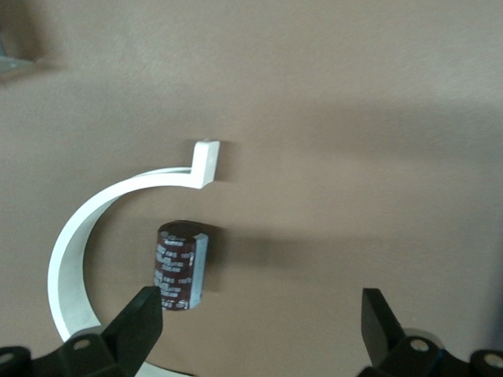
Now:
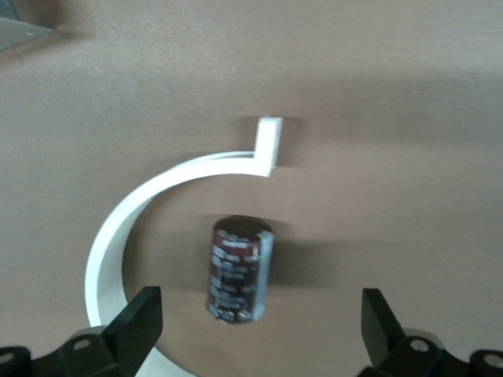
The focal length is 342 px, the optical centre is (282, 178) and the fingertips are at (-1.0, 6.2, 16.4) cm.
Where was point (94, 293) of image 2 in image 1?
[55, 284]
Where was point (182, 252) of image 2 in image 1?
[135, 250]
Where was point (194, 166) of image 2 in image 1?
[144, 178]
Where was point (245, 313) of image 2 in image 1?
[182, 301]
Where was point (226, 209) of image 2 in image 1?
[172, 215]
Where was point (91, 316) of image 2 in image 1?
[52, 304]
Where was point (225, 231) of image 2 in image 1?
[167, 232]
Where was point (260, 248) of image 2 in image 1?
[195, 247]
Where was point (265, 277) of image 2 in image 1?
[200, 271]
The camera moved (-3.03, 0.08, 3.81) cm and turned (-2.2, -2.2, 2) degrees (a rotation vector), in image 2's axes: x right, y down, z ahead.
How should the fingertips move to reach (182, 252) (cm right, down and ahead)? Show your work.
Match in image 1: (135, 250)
Lens distortion: small
Corrected for the turn = (135, 250) rotated by (2.2, 2.2, -2) degrees = (154, 240)
Shift in x = 154 - 182 = -28 px
Pixels from centre = 154 - 282 = -128 px
Depth = (focal length * move right - pixels from centre * move ahead) / shift = (342 * (-3.03) - (-128) * 3.81) / (-28) = (-1036.26 - (-487.68)) / (-28) = -548.58 / (-28) = 19.6 cm
Right of the camera = (x - centre x) * depth / focal length = (182 - 282) * 19.6 / 342 = -5.7 cm
Down from the camera = (y - centre y) * depth / focal length = (252 - 178) * 19.6 / 342 = 4.2 cm
Offset = (right, down, depth) - fingertips = (-5.7, 4.2, 19.6) - (-1.0, 6.2, 16.4) = (-4.7, -2.0, 3.2) cm
If I closed now, would that point be between the fingertips? no
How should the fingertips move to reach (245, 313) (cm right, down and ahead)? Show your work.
Match in image 1: (182, 301)
Lens distortion: small
Corrected for the turn = (182, 301) rotated by (2.2, 2.2, -2) degrees = (201, 288)
Shift in x = 201 - 245 = -44 px
Pixels from centre = 201 - 282 = -81 px
Depth = (focal length * move right - pixels from centre * move ahead) / shift = (342 * (-3.03) - (-81) * 3.81) / (-44) = (-1036.26 - (-308.61)) / (-44) = -727.65 / (-44) = 16.5 cm
Right of the camera = (x - centre x) * depth / focal length = (245 - 282) * 16.5 / 342 = -1.8 cm
Down from the camera = (y - centre y) * depth / focal length = (313 - 178) * 16.5 / 342 = 6.5 cm
Offset = (right, down, depth) - fingertips = (-1.8, 6.5, 16.5) - (-1.0, 6.2, 16.4) = (-0.8, 0.3, 0.1) cm
If I closed now, would that point be between the fingertips? yes
